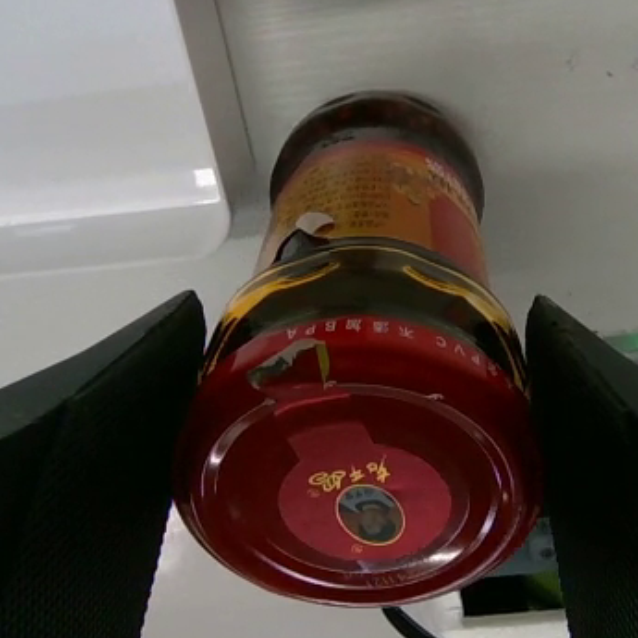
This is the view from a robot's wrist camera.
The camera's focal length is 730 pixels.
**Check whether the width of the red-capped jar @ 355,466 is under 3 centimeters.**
No.

